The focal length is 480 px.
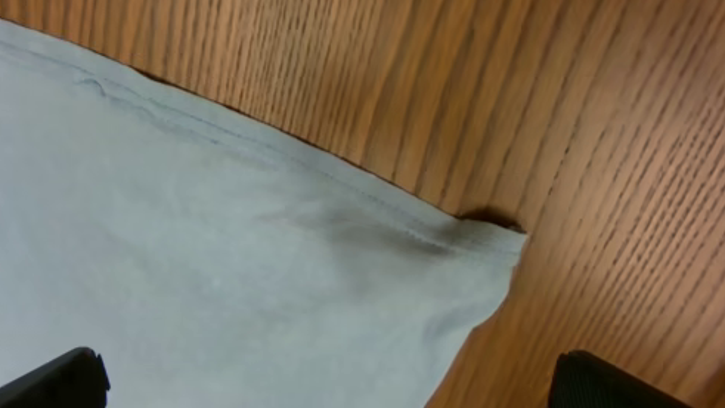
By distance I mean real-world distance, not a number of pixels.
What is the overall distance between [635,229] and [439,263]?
7.9 cm

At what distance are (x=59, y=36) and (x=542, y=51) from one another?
191mm

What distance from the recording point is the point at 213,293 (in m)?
0.227

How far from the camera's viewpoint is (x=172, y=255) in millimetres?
221

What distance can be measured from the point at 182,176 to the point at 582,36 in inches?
6.60

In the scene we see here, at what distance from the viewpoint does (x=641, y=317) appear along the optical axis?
214 millimetres

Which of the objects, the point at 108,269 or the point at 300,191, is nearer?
the point at 300,191

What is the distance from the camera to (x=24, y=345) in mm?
249

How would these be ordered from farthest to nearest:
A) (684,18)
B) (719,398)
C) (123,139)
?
(719,398) > (123,139) > (684,18)

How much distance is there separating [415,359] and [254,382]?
0.275ft

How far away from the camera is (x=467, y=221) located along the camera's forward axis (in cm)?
20.4

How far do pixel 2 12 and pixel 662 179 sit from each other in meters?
0.273

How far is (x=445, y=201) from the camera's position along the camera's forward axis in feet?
0.661

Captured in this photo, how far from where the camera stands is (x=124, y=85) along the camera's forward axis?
193mm

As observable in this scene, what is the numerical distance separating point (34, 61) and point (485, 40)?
18.4cm

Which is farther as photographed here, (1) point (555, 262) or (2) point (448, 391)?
(2) point (448, 391)

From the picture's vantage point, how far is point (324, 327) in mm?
229

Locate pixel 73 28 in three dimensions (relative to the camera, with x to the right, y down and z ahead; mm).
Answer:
(-118, -71, 185)

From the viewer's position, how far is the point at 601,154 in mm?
190

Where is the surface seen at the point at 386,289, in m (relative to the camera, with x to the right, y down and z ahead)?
(0.010, 0.038, 0.219)

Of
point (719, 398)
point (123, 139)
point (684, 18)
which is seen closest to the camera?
point (684, 18)

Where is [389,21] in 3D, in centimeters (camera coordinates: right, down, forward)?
(1.0, -6.7, 17.7)

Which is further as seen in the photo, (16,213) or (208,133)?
(16,213)
